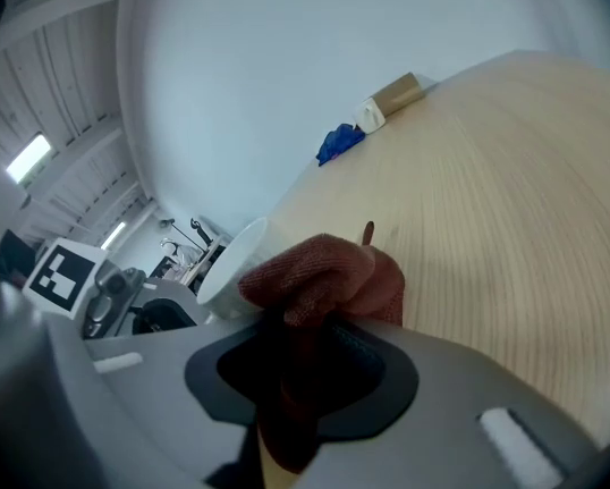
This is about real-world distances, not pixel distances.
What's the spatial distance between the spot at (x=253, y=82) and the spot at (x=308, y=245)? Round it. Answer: ~38 inches
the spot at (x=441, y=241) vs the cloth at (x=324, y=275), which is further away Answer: The spot at (x=441, y=241)
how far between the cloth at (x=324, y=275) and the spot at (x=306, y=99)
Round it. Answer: ~33 inches
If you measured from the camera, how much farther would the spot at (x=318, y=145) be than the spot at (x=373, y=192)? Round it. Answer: ~21 inches
